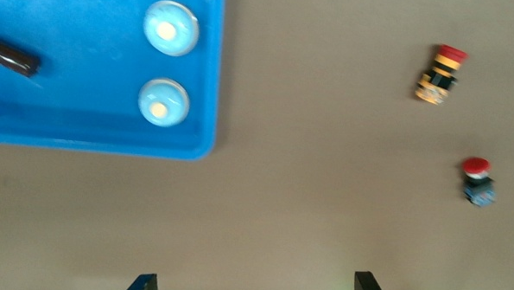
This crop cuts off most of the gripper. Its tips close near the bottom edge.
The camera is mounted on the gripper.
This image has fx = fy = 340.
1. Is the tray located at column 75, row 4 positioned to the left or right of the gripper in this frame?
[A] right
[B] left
[B]
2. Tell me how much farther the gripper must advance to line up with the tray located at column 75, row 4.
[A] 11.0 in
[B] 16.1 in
[A]
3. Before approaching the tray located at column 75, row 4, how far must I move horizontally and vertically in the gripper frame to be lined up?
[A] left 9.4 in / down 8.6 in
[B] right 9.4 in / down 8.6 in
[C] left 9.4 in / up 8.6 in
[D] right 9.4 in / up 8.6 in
[C]
